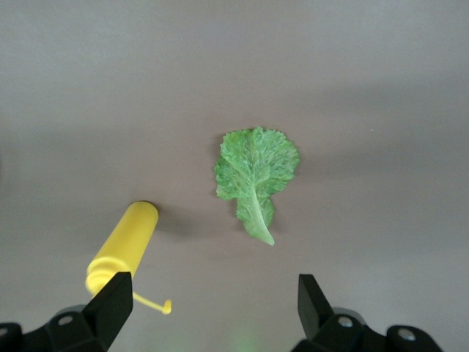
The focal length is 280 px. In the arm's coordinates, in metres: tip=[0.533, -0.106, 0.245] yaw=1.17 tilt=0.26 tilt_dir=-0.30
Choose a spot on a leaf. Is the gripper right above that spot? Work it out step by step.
Leaf: at (255, 173)
Going straight down, the gripper lands at: (221, 153)
Gap right in the image ≈ 0.046 m
Gap up in the image ≈ -0.022 m
Image right, in the arm's axes = (cos(yaw), sin(yaw)) = (cos(1.17), sin(1.17)) = (0.390, 0.921)
Image up, in the arm's axes = (-sin(yaw), cos(yaw)) = (-0.921, 0.390)
Move = gap right × image right + gap up × image up = 0.046 × (0.390, 0.921) + (-0.022) × (-0.921, 0.390) = (0.038, 0.034) m
Goal = tip + move = (0.533, -0.106) + (0.038, 0.034) = (0.571, -0.072) m
Distance to move = √(0.038² + 0.034²) = 0.051 m
Lined up (within 0.02 m)? 0.051 ≥ 0.02, so no
